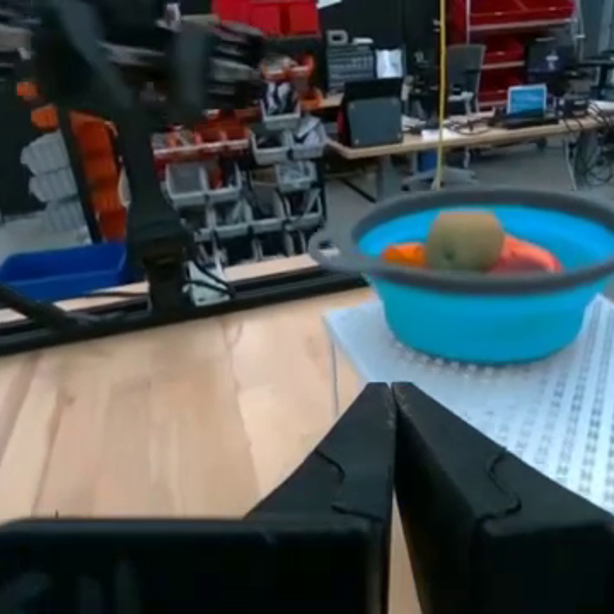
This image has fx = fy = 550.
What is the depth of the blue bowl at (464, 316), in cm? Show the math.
Actual span ≈ 16.1 cm
Opposite edges: (337, 268), (610, 281)
Span in the image = sqrt((610 - 337)^2 + (281 - 268)^2) = 273 px
Depth = focal length * actual span / span in the image = 550 * 16.1 / 273 = 32.4 cm
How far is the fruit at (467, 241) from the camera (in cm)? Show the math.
Actual span ≈ 4.9 cm
Opposite edges: (427, 241), (503, 241)
Span in the image = 503 - 427 = 76 px
Depth = focal length * actual span / span in the image = 550 * 4.9 / 76 = 35.5 cm
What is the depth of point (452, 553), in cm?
6.5
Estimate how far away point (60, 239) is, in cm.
280.7
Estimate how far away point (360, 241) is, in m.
0.413
